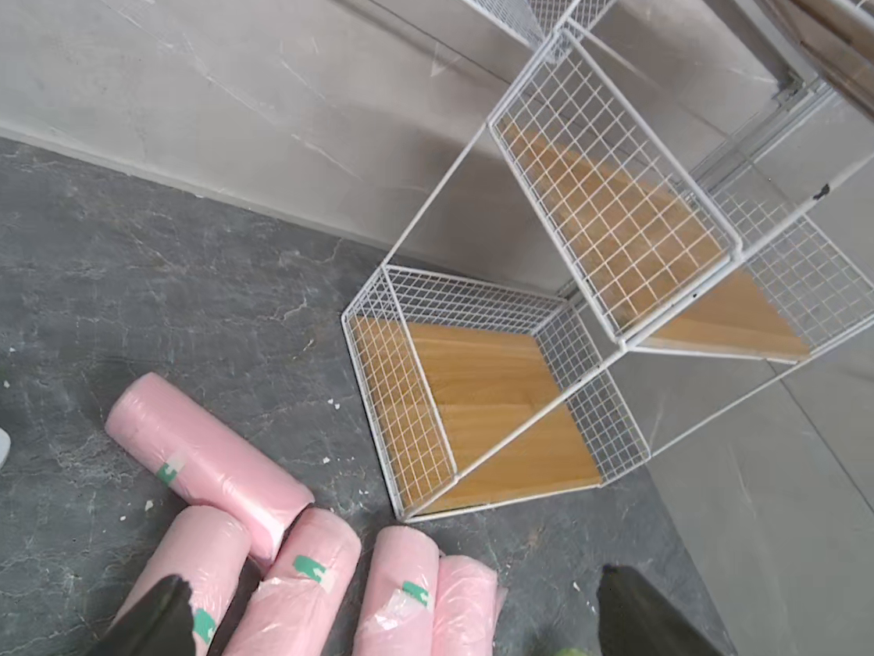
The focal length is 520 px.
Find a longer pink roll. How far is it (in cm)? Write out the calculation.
Position in the image: (210, 465)
Opposite edges: (125, 390), (286, 529)
Apparent size = √((286 - 125)² + (529 - 390)²) = 213 px
Actual size ≈ 12.8 cm
Distance = focal length · actual size / apparent size = 520 · 12.8 / 213 = 31.2 cm
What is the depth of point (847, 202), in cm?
61.9
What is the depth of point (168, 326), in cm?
41.6
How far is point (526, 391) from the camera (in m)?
0.620
